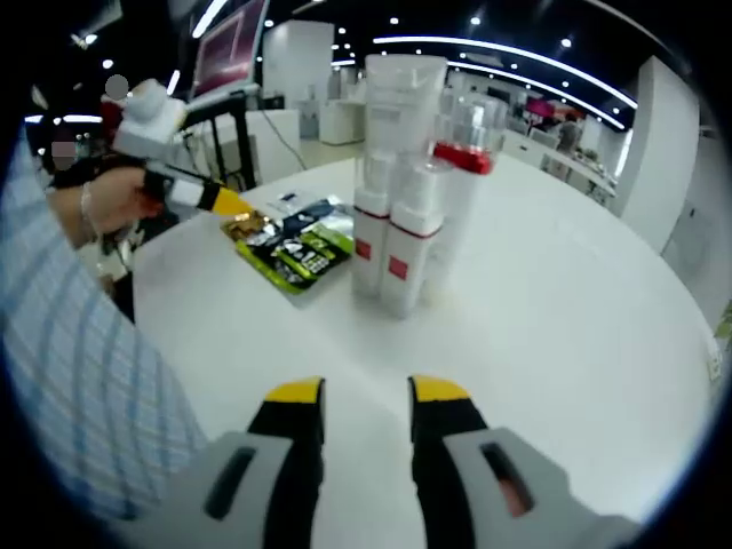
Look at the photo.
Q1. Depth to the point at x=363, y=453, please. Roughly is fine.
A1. The depth is 12 centimeters.

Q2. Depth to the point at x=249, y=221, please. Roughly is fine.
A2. The depth is 29 centimeters.

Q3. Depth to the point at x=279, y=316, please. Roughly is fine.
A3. The depth is 19 centimeters.

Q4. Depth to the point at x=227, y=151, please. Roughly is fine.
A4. The depth is 143 centimeters.

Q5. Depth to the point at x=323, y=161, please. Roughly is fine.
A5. The depth is 241 centimeters.

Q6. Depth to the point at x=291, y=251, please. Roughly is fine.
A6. The depth is 25 centimeters.

